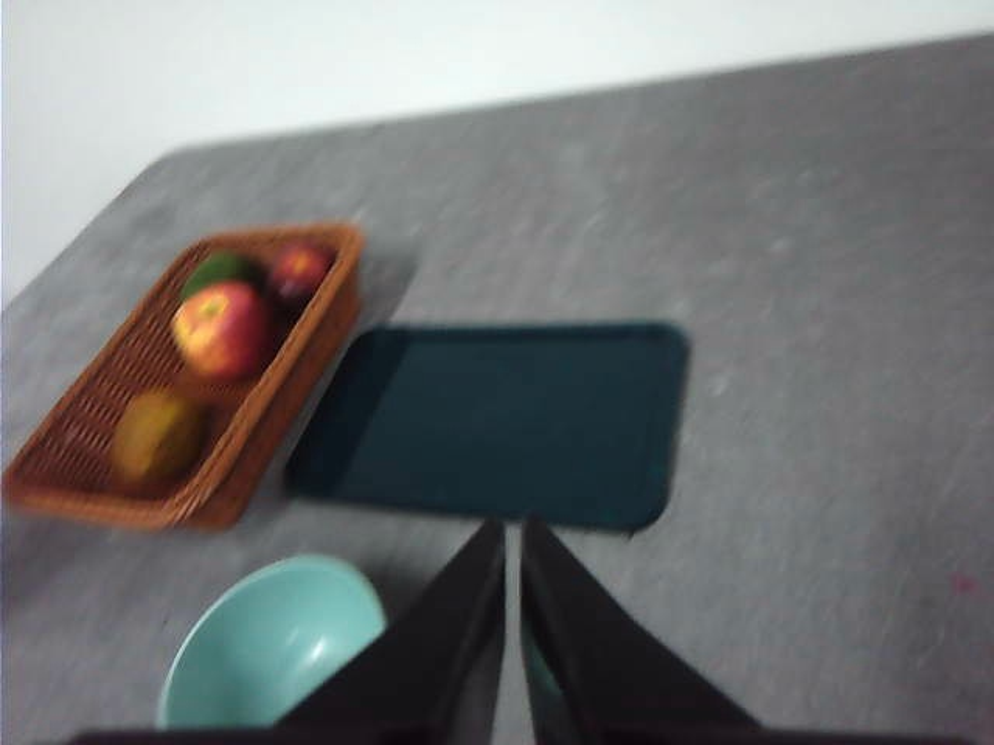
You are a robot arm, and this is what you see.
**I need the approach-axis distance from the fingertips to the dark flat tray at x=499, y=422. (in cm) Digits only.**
32.2

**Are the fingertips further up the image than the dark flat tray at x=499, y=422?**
no

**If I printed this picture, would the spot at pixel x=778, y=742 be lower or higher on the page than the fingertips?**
lower

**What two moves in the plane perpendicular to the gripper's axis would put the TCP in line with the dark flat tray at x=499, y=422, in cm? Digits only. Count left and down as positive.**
[+0.7, +13.2]

